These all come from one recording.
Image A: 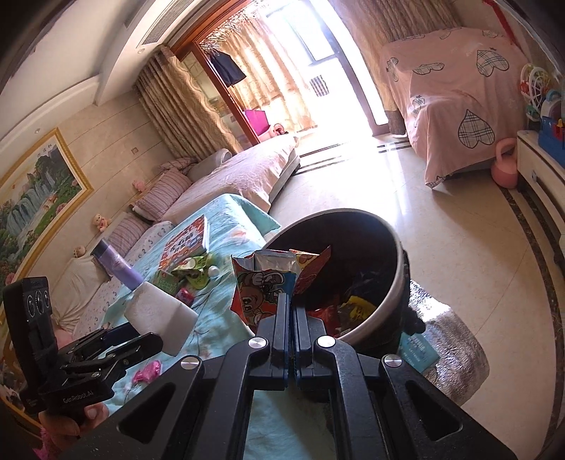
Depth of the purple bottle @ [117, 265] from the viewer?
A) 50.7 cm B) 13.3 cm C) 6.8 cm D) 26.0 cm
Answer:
A
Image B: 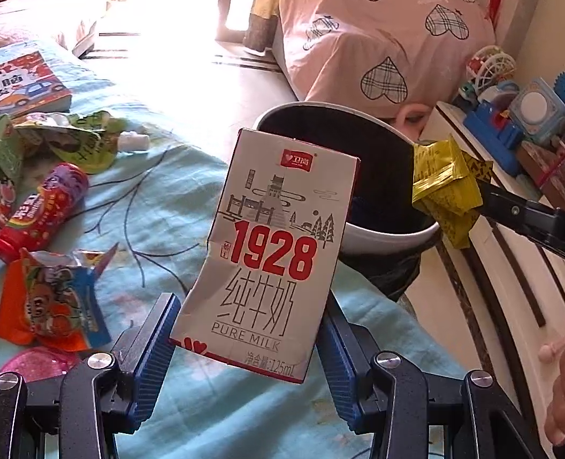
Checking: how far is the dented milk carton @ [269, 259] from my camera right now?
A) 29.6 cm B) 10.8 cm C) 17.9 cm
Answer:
B
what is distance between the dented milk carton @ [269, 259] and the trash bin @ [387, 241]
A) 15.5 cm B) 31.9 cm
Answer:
A
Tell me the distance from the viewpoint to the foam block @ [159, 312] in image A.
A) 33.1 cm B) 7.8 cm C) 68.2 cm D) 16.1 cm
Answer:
D
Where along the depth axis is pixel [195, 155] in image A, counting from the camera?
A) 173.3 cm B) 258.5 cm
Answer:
B
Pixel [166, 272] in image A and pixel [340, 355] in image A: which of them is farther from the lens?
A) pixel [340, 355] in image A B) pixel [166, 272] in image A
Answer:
B
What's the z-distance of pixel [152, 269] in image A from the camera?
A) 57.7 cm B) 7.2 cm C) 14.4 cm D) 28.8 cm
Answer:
A
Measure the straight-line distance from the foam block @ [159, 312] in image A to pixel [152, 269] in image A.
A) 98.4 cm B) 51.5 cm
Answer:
B
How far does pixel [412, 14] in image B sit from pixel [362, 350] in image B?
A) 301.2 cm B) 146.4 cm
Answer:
B
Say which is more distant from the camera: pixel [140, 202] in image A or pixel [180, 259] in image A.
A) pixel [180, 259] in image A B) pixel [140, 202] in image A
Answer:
B
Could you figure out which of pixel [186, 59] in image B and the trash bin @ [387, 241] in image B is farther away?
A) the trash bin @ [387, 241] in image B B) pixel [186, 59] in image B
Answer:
B
